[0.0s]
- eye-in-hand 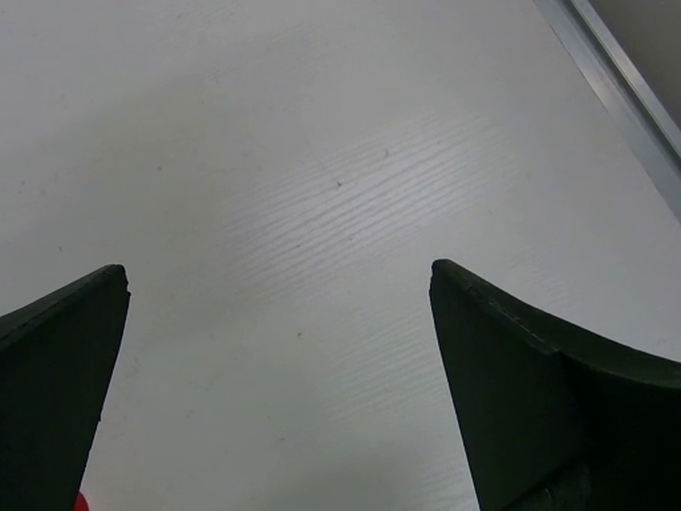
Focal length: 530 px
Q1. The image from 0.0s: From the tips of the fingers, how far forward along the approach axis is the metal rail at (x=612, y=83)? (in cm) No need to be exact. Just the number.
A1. 21

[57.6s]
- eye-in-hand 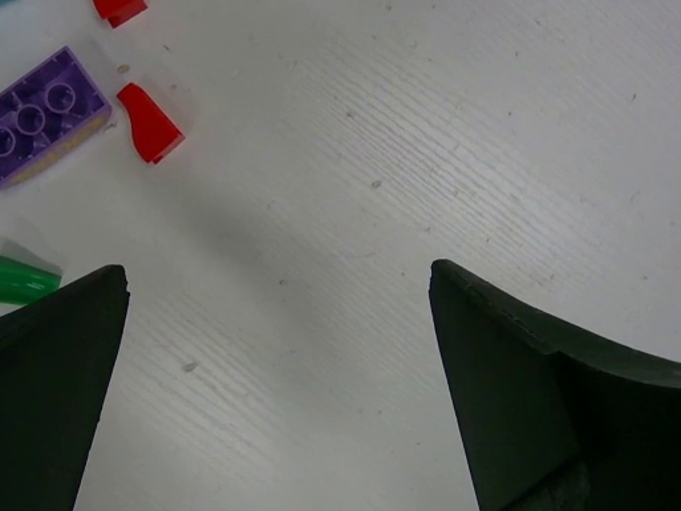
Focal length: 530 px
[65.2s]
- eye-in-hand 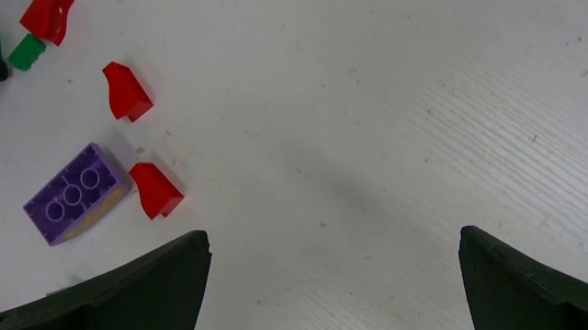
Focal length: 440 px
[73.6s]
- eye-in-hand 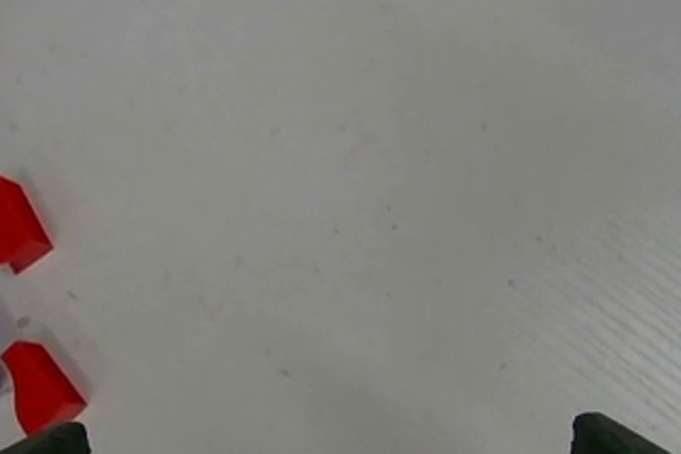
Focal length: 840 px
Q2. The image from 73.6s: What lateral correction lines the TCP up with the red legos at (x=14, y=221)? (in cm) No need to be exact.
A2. 12 to the left

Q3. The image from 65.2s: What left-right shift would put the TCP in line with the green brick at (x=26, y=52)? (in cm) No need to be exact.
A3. 21 to the left

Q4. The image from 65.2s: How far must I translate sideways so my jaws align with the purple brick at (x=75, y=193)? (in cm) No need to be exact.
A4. 16 to the left

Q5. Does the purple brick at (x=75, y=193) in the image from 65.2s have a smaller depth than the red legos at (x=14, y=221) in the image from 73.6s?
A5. Yes

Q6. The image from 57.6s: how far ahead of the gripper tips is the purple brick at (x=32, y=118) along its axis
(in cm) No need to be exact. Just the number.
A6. 9

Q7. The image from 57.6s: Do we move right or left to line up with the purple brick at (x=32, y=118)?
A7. left

